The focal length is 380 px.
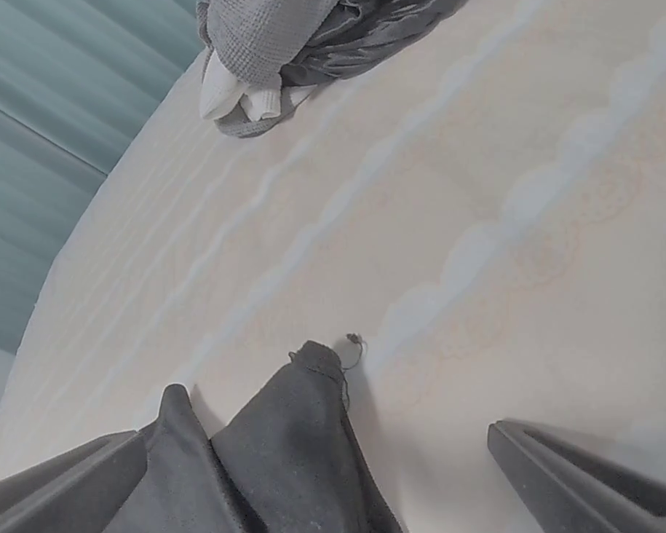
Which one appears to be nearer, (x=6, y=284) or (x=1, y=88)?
(x=1, y=88)

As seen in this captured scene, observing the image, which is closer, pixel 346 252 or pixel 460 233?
pixel 460 233

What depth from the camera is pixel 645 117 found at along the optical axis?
0.318 feet

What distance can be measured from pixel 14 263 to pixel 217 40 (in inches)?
84.68

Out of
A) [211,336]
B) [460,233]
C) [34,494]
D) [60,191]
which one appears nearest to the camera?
[34,494]

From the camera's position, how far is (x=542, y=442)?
80 millimetres

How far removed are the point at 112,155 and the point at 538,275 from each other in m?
1.751

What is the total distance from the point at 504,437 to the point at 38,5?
1.747 m

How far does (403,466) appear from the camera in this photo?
0.107 meters

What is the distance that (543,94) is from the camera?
0.129m

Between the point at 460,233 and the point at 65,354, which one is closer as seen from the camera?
the point at 460,233

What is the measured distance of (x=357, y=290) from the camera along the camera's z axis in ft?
0.499

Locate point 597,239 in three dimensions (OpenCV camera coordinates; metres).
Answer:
(0.076, -0.007, 0.096)

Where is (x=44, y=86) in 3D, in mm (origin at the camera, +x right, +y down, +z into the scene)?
(-1154, -715, 1160)

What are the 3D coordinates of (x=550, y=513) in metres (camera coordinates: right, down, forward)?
(0.045, 0.051, 0.064)

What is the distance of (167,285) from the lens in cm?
29.6

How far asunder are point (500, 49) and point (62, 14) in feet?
5.303

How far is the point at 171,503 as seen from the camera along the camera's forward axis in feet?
0.534

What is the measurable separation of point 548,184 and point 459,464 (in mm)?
90

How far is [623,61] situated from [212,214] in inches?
10.98

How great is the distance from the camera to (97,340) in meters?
0.384

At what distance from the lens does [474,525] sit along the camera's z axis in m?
0.086

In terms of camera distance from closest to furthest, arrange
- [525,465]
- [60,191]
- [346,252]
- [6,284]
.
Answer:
[525,465]
[346,252]
[60,191]
[6,284]
